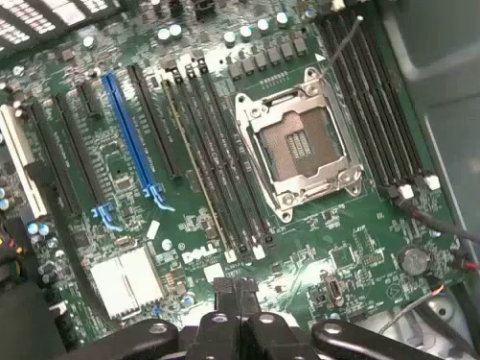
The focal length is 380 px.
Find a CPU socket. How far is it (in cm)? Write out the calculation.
Position in the image: (295, 133)
Opposite edges: (279, 92), (319, 197)
Size in the image = √((319 - 279)² + (197 - 92)²) = 112 px
Real size ≈ 8.3 cm
Depth = focal length · real size / size in the image = 380 · 8.3 / 112 = 28.2 cm
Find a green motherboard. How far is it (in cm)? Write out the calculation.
Position in the image: (323, 258)
Opposite edges: (32, 242), (408, 97)
Size in the image = √((408 - 32)² + (242 - 97)²) = 403 px
Real size ≈ 30.6 cm
Depth = focal length · real size / size in the image = 380 · 30.6 / 403 = 28.9 cm
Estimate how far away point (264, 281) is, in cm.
29.1
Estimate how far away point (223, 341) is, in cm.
9.4
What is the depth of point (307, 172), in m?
0.285
